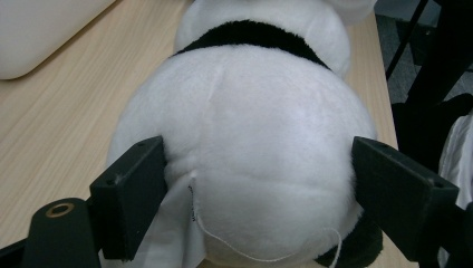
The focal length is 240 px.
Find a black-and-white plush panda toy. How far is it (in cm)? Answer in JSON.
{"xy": [250, 105], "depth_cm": 8.9}
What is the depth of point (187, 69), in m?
0.10
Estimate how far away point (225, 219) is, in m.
0.08
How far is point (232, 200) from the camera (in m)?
0.08
